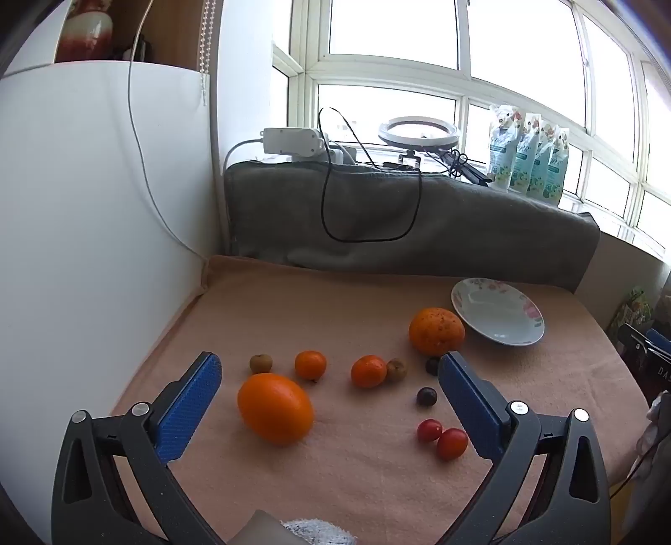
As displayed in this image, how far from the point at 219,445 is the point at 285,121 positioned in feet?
3.678

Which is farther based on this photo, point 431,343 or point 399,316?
point 399,316

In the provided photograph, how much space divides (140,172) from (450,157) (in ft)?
1.915

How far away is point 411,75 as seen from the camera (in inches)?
31.71

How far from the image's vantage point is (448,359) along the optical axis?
0.096m

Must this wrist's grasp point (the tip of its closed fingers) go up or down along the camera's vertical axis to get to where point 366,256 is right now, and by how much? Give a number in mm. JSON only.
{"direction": "up", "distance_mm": 73}

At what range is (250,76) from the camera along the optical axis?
0.430 metres

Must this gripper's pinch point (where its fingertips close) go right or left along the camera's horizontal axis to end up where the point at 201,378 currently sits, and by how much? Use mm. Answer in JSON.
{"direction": "left", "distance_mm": 51}

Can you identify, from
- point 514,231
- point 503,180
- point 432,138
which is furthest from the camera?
point 432,138

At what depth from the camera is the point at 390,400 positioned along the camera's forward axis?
26.3 centimetres

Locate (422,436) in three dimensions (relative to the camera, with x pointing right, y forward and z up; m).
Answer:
(0.091, 0.208, -0.155)

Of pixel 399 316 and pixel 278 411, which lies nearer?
pixel 278 411

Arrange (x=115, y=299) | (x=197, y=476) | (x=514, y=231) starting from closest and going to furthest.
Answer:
(x=197, y=476)
(x=115, y=299)
(x=514, y=231)

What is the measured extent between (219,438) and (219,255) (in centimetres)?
35.5

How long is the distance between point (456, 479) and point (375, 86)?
1.294 metres

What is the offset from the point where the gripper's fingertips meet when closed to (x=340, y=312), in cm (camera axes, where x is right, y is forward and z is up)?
(1.5, 26.1, -1.7)

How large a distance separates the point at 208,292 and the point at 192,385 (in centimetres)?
37.4

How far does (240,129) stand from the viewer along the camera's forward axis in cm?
44.8

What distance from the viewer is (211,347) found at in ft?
1.039

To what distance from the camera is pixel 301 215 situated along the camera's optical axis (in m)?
0.433

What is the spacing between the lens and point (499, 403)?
0.065 meters

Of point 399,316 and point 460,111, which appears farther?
point 460,111

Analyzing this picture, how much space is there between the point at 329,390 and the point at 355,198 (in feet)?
0.931

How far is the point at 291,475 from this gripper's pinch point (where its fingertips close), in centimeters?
15.9

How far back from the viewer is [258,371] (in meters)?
0.282

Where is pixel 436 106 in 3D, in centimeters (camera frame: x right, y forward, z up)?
(48.5, 91.8, 79.3)

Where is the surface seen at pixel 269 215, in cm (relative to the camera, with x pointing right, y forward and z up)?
(-11.0, 44.1, 11.3)
